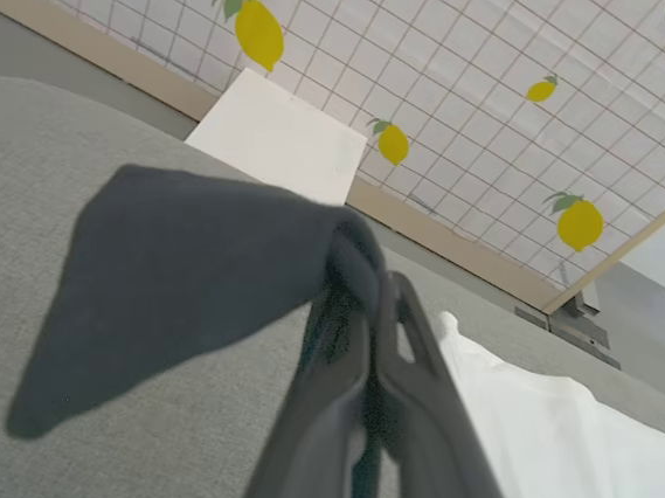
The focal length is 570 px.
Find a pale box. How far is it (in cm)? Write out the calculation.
Location: (279, 136)
Edge pixels: (216, 103), (355, 174)
Apparent size = sqrt((355 - 216)**2 + (174 - 103)**2) = 156 px
Real size ~ 22.2 cm
Depth = focal length * real size / apparent size = 570 * 22.2 / 156 = 81.1 cm
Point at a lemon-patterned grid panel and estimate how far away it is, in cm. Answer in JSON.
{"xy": [421, 0], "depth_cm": 75.6}
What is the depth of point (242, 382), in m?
0.303
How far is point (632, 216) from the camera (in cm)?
90.4
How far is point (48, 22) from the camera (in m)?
0.894
